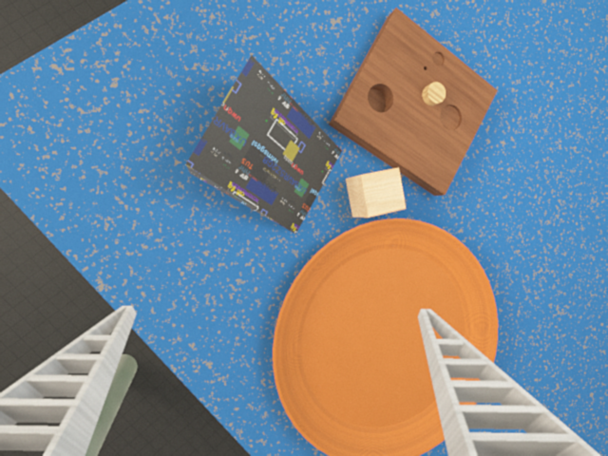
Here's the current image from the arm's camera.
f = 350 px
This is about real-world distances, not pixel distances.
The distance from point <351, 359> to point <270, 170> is 0.212 metres.
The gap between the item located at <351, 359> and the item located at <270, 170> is 0.030 metres.
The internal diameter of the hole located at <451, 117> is 0.027 metres.
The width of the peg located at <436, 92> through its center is 0.021 metres.
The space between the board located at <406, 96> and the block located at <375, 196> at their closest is 0.012 metres.
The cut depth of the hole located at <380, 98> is 0.016 metres.
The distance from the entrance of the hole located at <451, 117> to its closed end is 0.004 metres.
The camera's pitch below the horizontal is 75 degrees.
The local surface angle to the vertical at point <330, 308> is 90 degrees.
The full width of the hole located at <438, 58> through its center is 0.014 metres.
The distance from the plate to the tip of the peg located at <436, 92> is 0.009 metres.
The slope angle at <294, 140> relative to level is 29 degrees.
